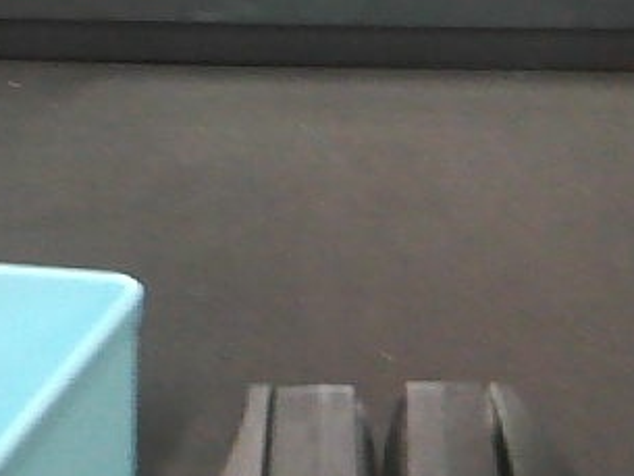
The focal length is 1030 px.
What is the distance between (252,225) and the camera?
0.693 m

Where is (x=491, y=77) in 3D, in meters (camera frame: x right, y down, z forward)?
(0.161, -0.148, 0.936)

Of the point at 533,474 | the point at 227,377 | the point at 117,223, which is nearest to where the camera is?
the point at 533,474

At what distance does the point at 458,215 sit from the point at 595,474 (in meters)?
0.262

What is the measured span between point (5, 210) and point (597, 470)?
0.451m

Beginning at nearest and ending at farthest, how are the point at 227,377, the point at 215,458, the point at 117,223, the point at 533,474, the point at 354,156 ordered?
1. the point at 533,474
2. the point at 215,458
3. the point at 227,377
4. the point at 117,223
5. the point at 354,156

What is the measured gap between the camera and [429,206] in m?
0.705

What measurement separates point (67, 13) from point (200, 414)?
59.9 cm

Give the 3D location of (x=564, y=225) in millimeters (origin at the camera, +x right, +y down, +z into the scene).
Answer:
(163, -8, 672)

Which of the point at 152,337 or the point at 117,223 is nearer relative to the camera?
the point at 152,337

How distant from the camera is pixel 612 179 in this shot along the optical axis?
0.732 m

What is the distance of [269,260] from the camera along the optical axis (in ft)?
2.127

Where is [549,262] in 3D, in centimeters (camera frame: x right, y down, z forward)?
(14.3, 1.5, 62.9)

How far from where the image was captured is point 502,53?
949 mm

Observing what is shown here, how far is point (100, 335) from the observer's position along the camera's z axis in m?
0.396

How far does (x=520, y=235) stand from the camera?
0.663m

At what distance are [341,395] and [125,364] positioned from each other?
12.92 inches

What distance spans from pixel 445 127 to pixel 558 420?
38.3cm

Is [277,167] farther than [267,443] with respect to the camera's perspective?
Yes

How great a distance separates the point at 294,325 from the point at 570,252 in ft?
0.611

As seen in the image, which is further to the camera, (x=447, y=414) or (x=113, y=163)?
(x=113, y=163)

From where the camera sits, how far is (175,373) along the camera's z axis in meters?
0.546

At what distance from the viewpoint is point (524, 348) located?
1.807 ft
